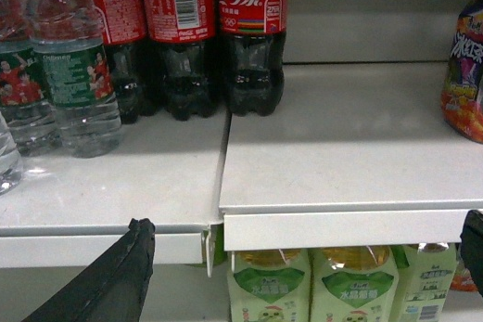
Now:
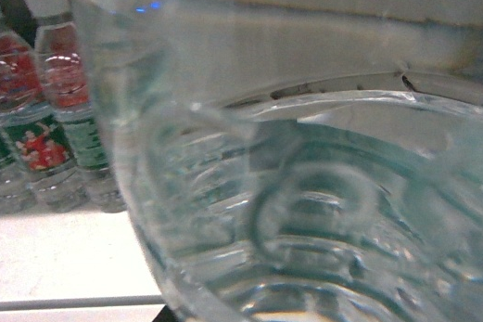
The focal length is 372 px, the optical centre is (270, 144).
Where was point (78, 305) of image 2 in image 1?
[49, 236]
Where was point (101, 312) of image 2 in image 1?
[73, 241]
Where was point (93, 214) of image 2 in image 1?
[63, 159]
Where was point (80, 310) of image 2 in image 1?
[51, 239]
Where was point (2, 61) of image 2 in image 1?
out of view
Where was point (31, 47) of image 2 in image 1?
out of view
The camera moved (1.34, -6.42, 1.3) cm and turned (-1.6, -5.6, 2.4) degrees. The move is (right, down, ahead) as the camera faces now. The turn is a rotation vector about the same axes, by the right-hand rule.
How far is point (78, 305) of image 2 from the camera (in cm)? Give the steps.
Match in image 1: (49, 236)
Lens distortion: small
With the camera's turn undone = (49, 236) rotated by (1.6, 5.6, -2.4) degrees = (100, 229)
Shift in y = 229 − 305 = -76 px
Pixels from centre = 229 − 144 = 85 px
Depth = (focal length × move down − pixels from centre × move ahead) / shift = (372 × (-6.42) − 85 × 1.3) / (-76) = (-2388.24 − 110.5) / (-76) = -2498.74 / (-76) = 32.9 cm
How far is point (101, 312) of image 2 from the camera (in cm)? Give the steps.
Match in image 1: (73, 241)
Lens distortion: small
With the camera's turn undone = (73, 241) rotated by (1.6, 5.6, -2.4) degrees = (122, 233)
Shift in y = 233 − 312 = -79 px
Pixels from centre = 233 − 144 = 89 px
Depth = (focal length × move down − pixels from centre × move ahead) / shift = (372 × (-6.42) − 89 × 1.3) / (-79) = (-2388.24 − 115.7) / (-79) = -2503.94 / (-79) = 31.7 cm
